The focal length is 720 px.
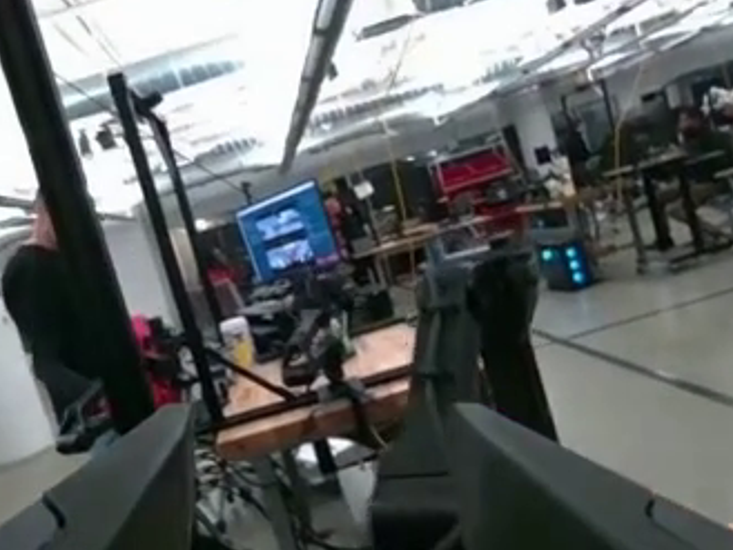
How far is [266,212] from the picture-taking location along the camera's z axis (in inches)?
137.06

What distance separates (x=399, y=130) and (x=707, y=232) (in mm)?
2510

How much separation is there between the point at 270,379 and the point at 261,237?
1258mm

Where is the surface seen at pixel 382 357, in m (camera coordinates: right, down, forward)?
(0.042, 0.269, 2.377)

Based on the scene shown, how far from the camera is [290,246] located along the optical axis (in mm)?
3453

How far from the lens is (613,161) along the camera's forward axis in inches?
235.74

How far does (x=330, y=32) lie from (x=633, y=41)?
2.865 m

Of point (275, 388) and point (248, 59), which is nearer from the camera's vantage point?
point (275, 388)

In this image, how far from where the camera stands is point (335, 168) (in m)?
5.831

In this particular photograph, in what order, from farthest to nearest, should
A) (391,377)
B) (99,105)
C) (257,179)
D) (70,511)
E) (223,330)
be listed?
(257,179), (99,105), (223,330), (391,377), (70,511)

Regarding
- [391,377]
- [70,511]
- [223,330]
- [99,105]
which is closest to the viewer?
[70,511]

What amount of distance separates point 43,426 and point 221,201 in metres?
2.321

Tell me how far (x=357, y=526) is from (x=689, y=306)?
3231mm

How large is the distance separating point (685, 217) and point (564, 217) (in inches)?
36.13

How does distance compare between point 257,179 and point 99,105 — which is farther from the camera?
point 257,179

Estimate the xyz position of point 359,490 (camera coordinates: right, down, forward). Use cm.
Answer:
(-3.6, 91.8, 305.8)

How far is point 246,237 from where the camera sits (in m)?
3.528

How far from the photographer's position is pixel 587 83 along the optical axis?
19.384 ft

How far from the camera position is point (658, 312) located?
5.096 m

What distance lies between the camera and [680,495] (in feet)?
8.990

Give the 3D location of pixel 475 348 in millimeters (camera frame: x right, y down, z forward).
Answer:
(81, 57, 570)

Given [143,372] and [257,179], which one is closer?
[143,372]

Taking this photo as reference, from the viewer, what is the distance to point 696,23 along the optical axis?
19.188ft
